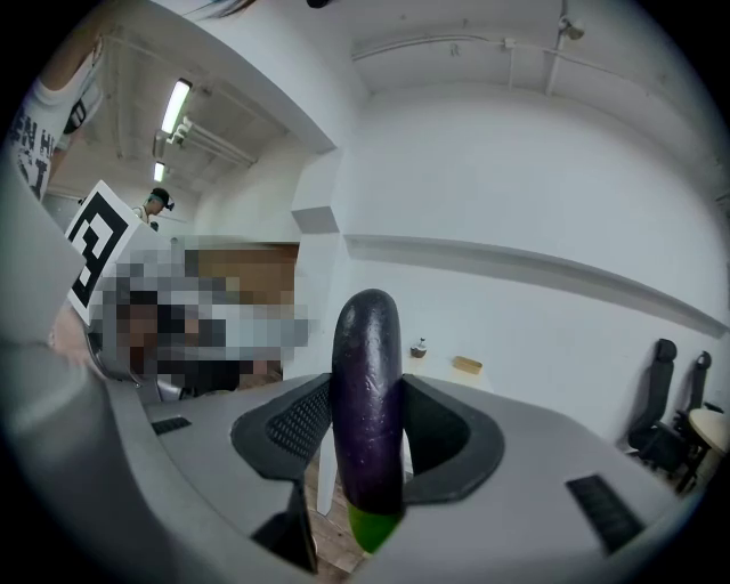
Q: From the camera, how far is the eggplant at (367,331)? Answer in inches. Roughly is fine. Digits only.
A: 4
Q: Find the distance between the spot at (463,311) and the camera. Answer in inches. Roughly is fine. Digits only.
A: 41
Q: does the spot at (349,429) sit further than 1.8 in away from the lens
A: Yep
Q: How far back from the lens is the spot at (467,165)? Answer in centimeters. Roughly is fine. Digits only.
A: 92
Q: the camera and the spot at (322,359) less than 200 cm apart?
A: Yep
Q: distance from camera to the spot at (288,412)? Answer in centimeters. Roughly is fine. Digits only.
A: 6
